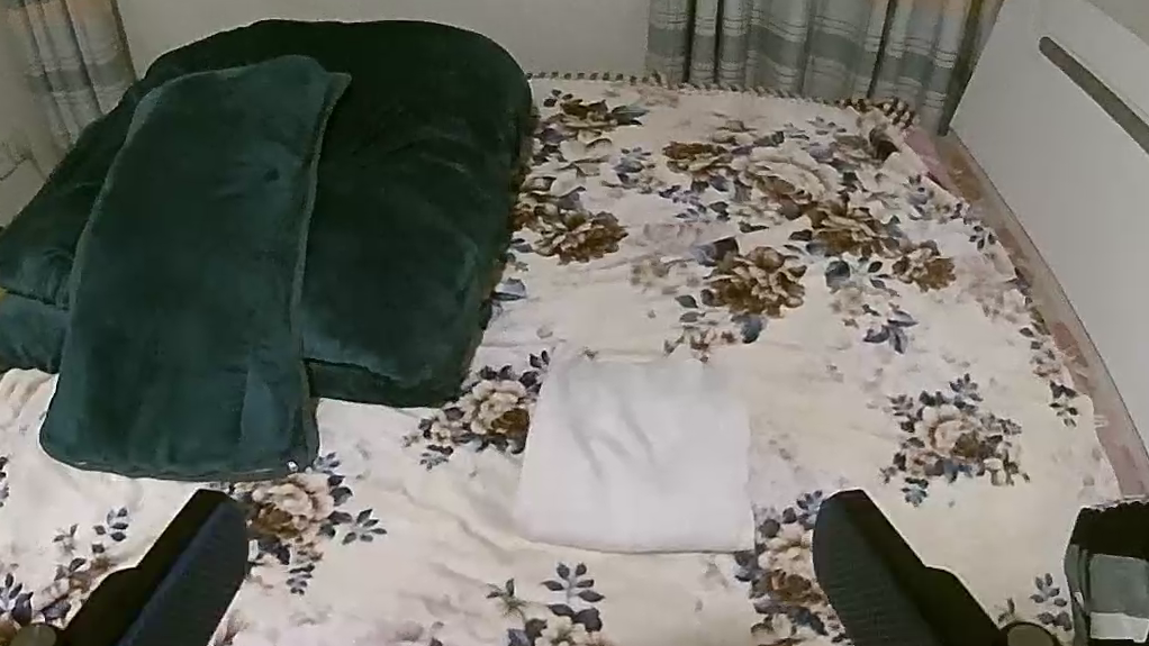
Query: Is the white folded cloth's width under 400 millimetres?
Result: Yes.
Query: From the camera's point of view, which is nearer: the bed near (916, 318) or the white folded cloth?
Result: The white folded cloth.
